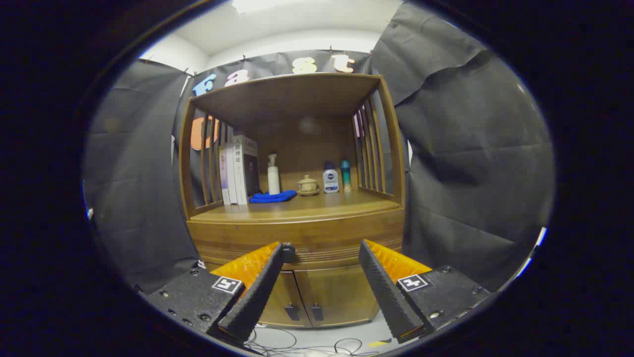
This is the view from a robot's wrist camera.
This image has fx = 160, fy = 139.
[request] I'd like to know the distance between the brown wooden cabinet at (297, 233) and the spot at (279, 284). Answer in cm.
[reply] 18.9 centimetres
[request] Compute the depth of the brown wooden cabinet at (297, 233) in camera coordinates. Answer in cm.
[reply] 31.4 centimetres
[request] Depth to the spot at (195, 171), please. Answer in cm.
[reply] 89.4 centimetres
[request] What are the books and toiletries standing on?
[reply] They are standing on the open shelf of a wooden cabinet.
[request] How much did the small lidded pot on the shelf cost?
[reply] The photo doesn't show what the pot cost, so I can't tell.
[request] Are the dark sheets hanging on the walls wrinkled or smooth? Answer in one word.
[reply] Wrinkled
